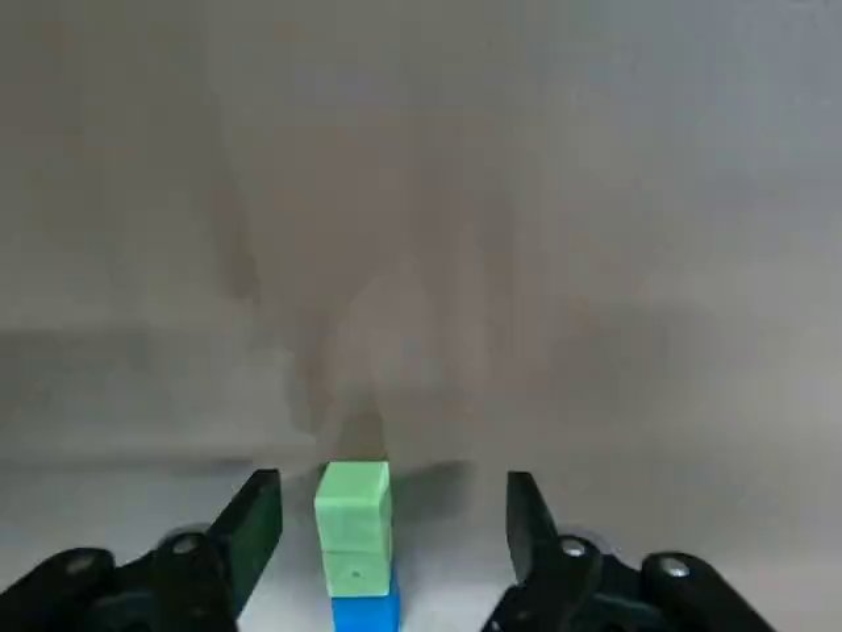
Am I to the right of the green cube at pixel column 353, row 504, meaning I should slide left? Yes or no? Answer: yes
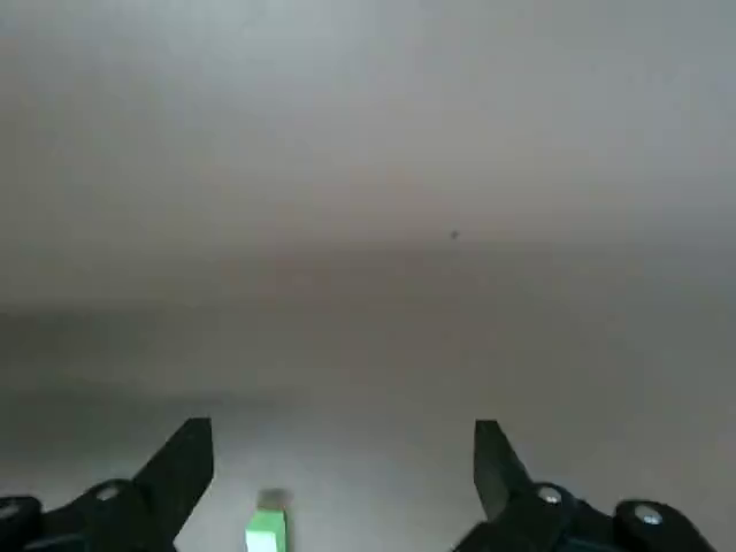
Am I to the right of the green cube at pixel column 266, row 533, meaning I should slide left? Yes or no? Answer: yes
